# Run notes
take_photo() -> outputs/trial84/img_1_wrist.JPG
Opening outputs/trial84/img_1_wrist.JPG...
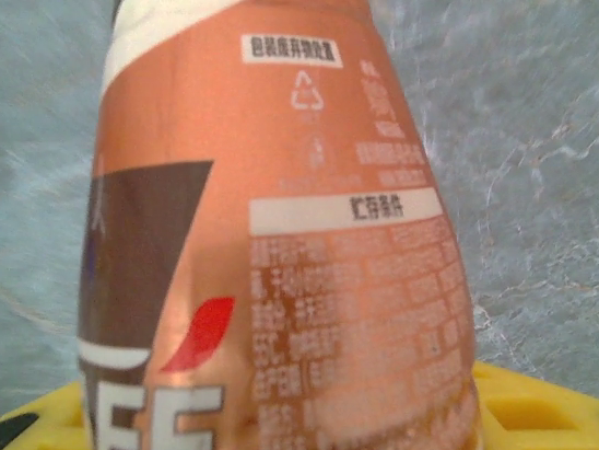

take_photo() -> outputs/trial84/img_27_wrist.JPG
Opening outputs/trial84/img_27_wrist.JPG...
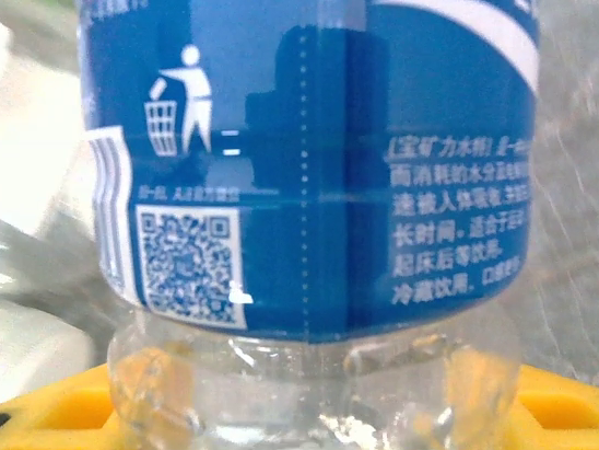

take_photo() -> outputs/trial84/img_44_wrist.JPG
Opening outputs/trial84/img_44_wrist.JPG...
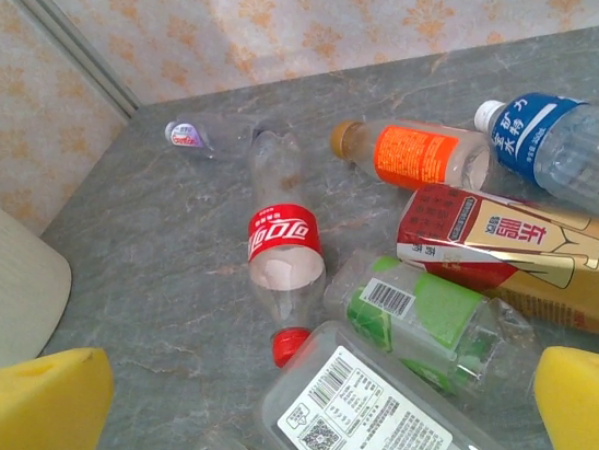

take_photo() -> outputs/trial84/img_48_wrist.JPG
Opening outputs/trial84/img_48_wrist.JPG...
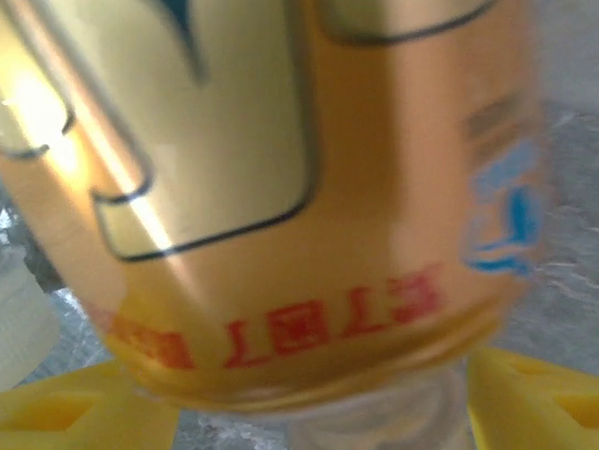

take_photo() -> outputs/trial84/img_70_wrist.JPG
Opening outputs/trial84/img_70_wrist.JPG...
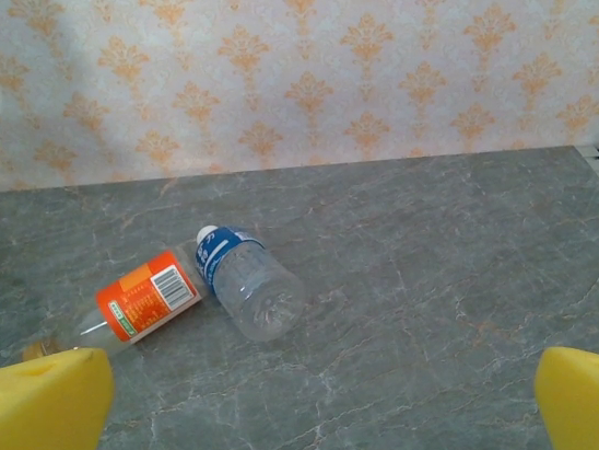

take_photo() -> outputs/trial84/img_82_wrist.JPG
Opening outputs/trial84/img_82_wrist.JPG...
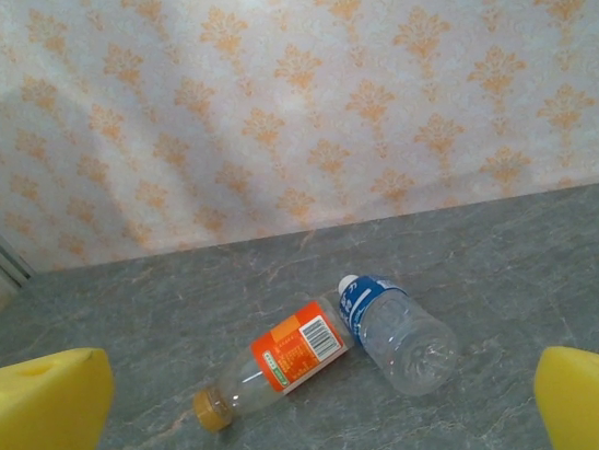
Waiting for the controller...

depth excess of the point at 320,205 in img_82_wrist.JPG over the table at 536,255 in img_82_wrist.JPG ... 0.169 meters
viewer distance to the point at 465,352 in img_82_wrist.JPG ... 0.391 meters
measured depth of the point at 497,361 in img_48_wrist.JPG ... 0.081 meters
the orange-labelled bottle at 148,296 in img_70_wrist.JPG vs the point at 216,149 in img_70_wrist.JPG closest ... the orange-labelled bottle at 148,296 in img_70_wrist.JPG
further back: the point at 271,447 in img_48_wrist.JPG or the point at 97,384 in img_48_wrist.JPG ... the point at 271,447 in img_48_wrist.JPG
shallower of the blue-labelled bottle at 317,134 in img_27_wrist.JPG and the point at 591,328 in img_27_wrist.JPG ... the blue-labelled bottle at 317,134 in img_27_wrist.JPG
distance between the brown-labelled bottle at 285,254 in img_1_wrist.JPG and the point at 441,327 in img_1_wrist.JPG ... 0.025 meters
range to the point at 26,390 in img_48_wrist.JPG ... 0.075 meters
